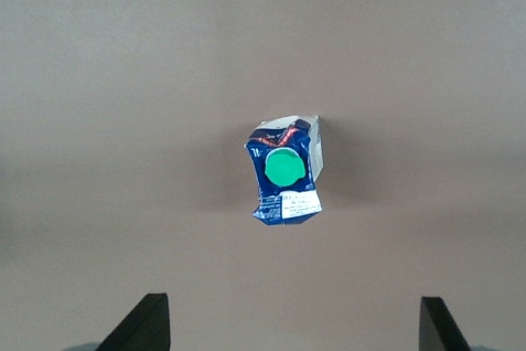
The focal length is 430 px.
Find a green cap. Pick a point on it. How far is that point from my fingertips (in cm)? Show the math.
Where the fingertips would meet: at (298, 307), depth ≈ 16.4 cm
Green cap: at (283, 161), depth ≈ 37.3 cm
Ahead = object depth − fingertip depth = 37.3 − 16.4 = 20.9 cm
Right of the fingertips ≈ -2.7 cm
Down from the fingertips ≈ -5.1 cm
Total distance = √(ahead² + right² + down²) = √(20.9² + (-2.7)² + (-5.1)²) = 21.7 cm
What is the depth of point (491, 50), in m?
0.55
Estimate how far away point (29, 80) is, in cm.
54.6
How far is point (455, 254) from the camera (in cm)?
59.7
